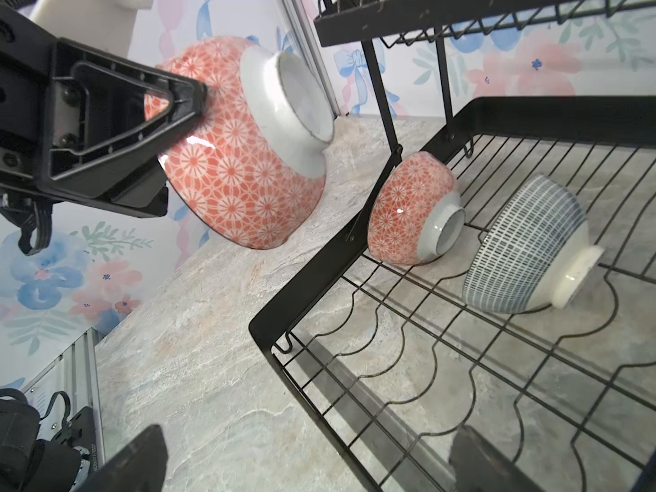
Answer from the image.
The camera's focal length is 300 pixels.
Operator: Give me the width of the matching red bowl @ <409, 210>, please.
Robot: 9.1 cm.
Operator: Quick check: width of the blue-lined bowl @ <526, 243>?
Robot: 7.4 cm.
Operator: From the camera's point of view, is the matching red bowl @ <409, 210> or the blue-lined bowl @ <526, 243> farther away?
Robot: The matching red bowl.
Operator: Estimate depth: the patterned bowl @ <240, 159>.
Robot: 14.1 cm.
